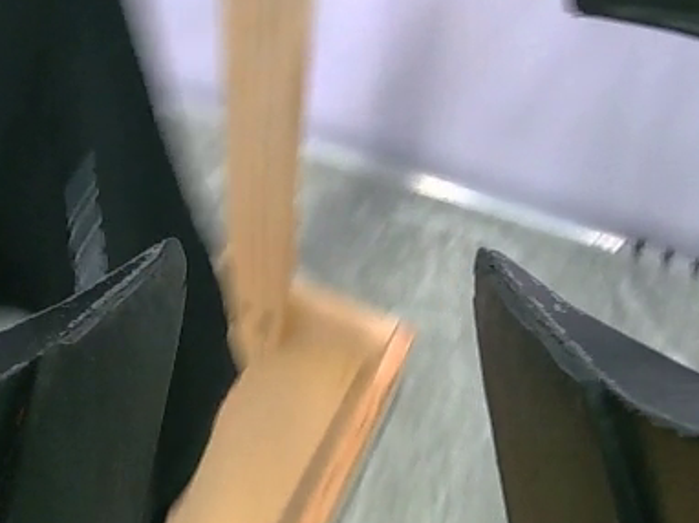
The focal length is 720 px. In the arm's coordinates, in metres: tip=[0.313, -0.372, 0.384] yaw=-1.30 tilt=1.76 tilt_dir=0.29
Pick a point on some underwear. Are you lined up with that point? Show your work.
Underwear: at (50, 138)
Going straight down, the gripper lands: below the picture
Offset right in the picture ≈ -0.074 m
Offset up in the picture ≈ 0.047 m
Picture right, in the arm's axes = (cos(yaw), sin(yaw)) = (cos(-1.30), sin(-1.30)) = (0.267, -0.964)
Picture up, in the arm's axes = (-sin(yaw), cos(yaw)) = (0.964, 0.267)
Move = offset right × picture right + offset up × picture up = -0.074 × (0.267, -0.964) + 0.047 × (0.964, 0.267) = (0.026, 0.084) m
Target = tip + move = (0.313, -0.372) + (0.026, 0.084) = (0.339, -0.288) m
Distance to move = √(0.026² + 0.084²) = 0.088 m
Lined up (within 0.02 m)? 0.088 ≥ 0.02, so no
